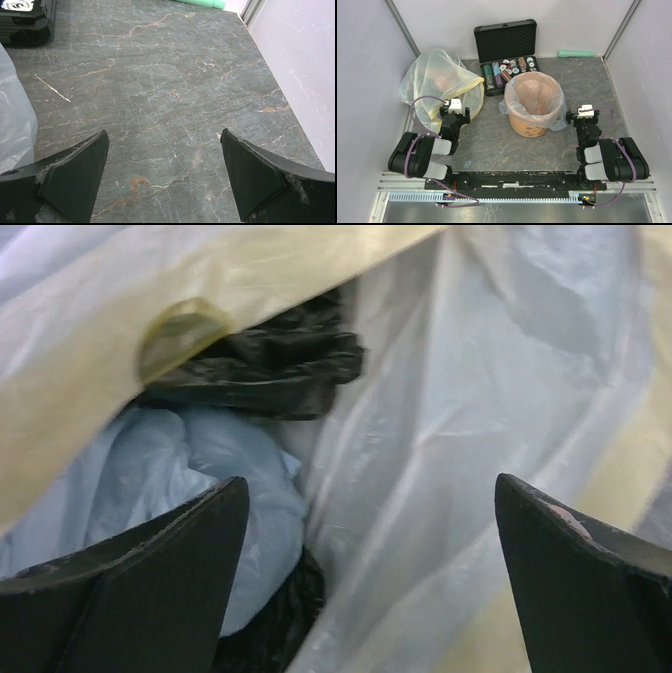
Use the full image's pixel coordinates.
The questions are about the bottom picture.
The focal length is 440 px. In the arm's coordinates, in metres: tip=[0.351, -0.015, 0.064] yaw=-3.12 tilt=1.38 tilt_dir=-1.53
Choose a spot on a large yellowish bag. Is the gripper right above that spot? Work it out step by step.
Large yellowish bag: pixel (506, 341)
Where the gripper would land: (381, 513)
Offset right in the picture: about 0.063 m
Offset up in the picture: about 0.084 m
Picture right, in the arm's axes = (cos(yaw), sin(yaw)) = (cos(-3.12), sin(-3.12)) = (-1.000, -0.022)
Picture up, in the arm's axes = (-sin(yaw), cos(yaw)) = (0.022, -1.000)
Move = offset right * picture right + offset up * picture up = 0.063 * (-1.000, -0.022) + 0.084 * (0.022, -1.000) = (-0.061, -0.085) m
New position = tip + move = (0.351, -0.015) + (-0.061, -0.085) = (0.290, -0.100) m
Distance to move = sqrt((-0.061)^2 + (-0.085)^2) = 0.105 m
Lined up (within 0.02 m)? 0.105 >= 0.02, so no
